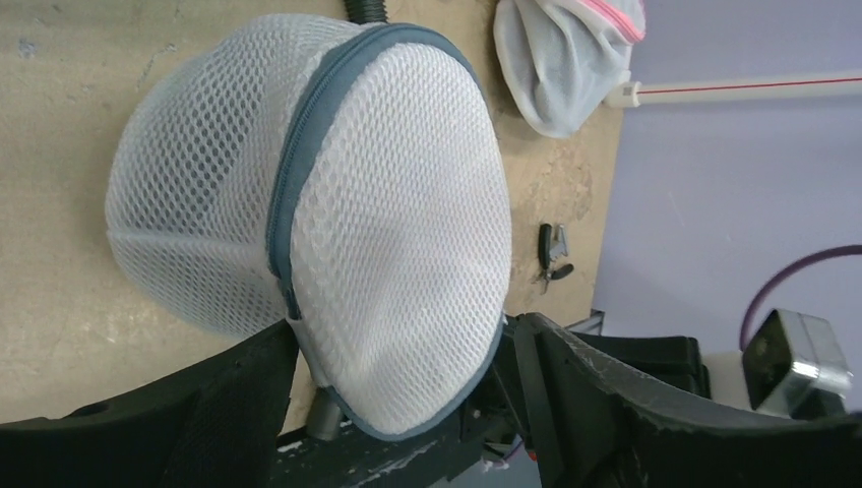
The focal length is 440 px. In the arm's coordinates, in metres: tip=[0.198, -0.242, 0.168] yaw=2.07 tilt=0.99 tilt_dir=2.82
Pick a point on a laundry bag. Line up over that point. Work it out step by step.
Laundry bag: pixel (306, 205)
Spot straight below the gripper: (378, 308)
Gap right in the picture ≈ -0.033 m
Gap up in the picture ≈ 0.042 m
Picture right, in the arm's axes = (cos(yaw), sin(yaw)) = (cos(2.07), sin(2.07)) = (-0.479, 0.878)
Picture up, in the arm's axes = (-sin(yaw), cos(yaw)) = (-0.878, -0.479)
Move = gap right × picture right + gap up × picture up = -0.033 × (-0.479, 0.878) + 0.042 × (-0.878, -0.479) = (-0.021, -0.049) m
Target = tip + move = (0.198, -0.242) + (-0.021, -0.049) = (0.177, -0.291) m
Length of the move = √((-0.021)² + (-0.049)²) = 0.053 m
Lined up already (within 0.02 m)? 0.053 ≥ 0.02, so no
